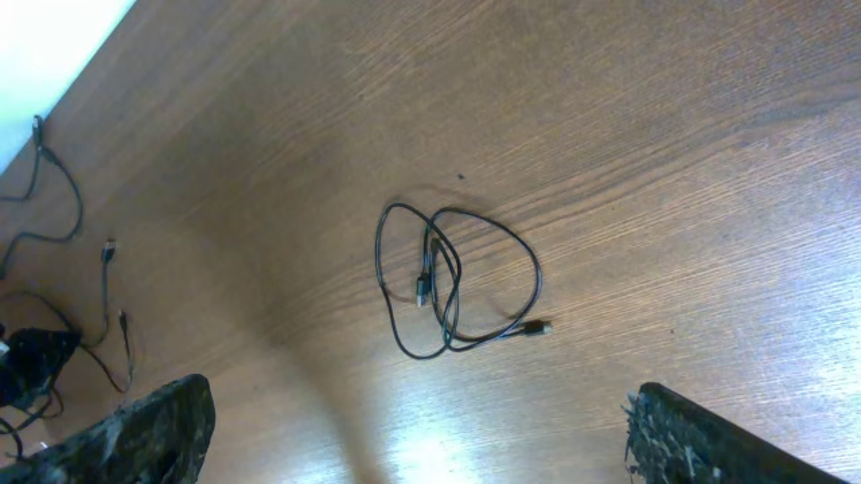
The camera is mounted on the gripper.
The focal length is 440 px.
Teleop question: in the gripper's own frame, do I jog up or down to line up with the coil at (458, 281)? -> Down.
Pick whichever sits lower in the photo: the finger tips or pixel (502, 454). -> Pixel (502, 454).
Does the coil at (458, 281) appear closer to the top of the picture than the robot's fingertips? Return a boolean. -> True.
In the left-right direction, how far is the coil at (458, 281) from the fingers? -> Right 26 millimeters.
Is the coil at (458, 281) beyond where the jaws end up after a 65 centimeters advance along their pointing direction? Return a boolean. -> False
